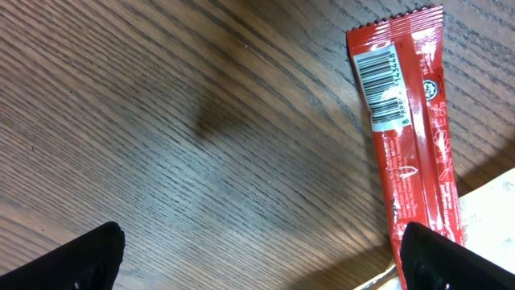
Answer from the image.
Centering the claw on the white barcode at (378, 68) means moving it 2 inches right and 2 inches up.
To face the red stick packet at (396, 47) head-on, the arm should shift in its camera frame up.
